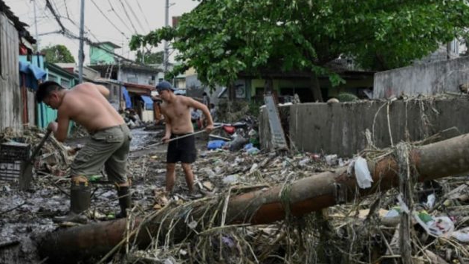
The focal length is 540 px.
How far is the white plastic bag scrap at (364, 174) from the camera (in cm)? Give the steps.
Edges: (357, 157), (367, 188)
Physical span: about 18.5 cm
Span in pixels = sqrt((367 - 357)^2 + (188 - 157)^2) = 33 px
Distance from the camera = focal length * physical span / span in pixels = 540 * 18.5 / 33 = 302.7 cm
